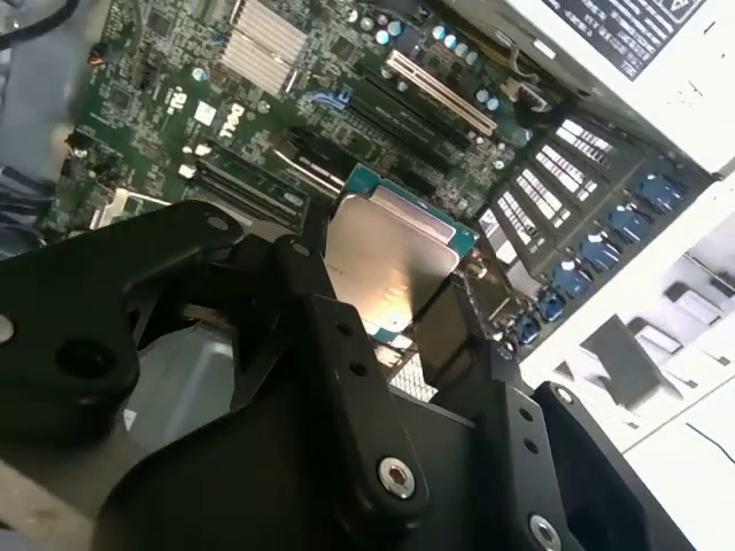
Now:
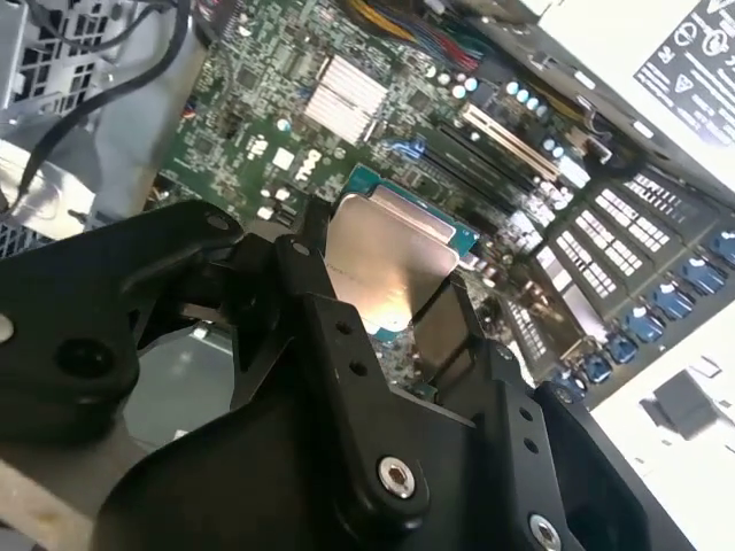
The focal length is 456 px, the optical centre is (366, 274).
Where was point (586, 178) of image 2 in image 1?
[526, 135]
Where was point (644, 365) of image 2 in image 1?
[565, 319]
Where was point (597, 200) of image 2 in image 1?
[535, 155]
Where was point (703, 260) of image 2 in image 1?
[631, 207]
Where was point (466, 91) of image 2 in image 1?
[390, 36]
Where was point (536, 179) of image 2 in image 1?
[472, 134]
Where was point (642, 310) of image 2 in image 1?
[571, 264]
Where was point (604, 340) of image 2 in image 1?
[535, 299]
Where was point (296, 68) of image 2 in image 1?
[210, 12]
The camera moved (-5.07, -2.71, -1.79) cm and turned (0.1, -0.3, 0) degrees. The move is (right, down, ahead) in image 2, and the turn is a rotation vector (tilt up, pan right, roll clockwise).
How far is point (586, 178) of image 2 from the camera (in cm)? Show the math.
Match in image 1: (526, 135)
Lens distortion: small
With the camera's turn undone = (526, 135) rotated by (-0.1, 0.3, 0) degrees = (529, 136)
Shift in x = 529 - 586 = -57 px
Pixels from centre = 529 - 366 = 163 px
Depth = (focal length * move right - pixels from centre * move ahead) / shift = (456 * (-5.07) - 163 * (-1.79)) / (-57) = (-2311.92 - (-291.77)) / (-57) = -2020.15 / (-57) = 35.4 cm
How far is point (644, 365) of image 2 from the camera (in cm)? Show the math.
Match in image 1: (565, 319)
Lens distortion: small
With the camera's turn undone = (565, 319) rotated by (-0.1, 0.3, 0) degrees = (568, 320)
Shift in x = 568 - 644 = -76 px
Pixels from centre = 568 - 366 = 202 px
Depth = (focal length * move right - pixels from centre * move ahead) / shift = (456 * (-5.07) - 202 * (-1.79)) / (-76) = (-2311.92 - (-361.58)) / (-76) = -1950.34 / (-76) = 25.7 cm
